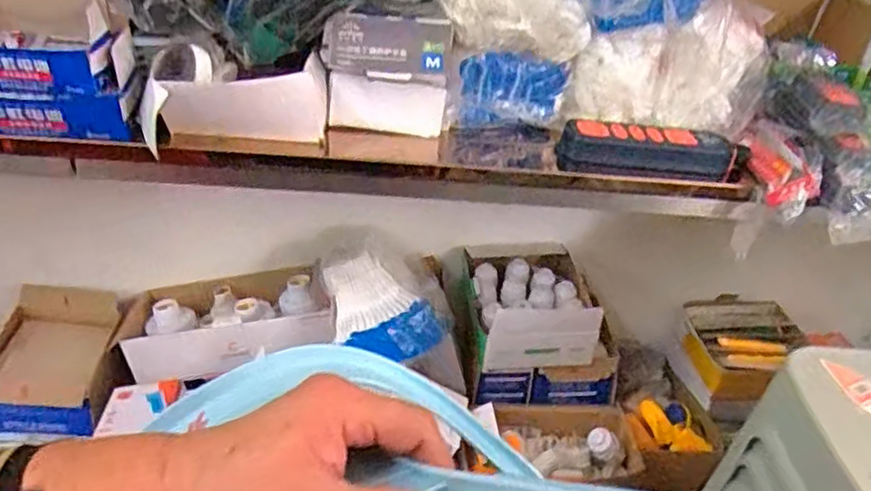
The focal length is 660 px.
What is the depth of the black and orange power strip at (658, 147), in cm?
75.0
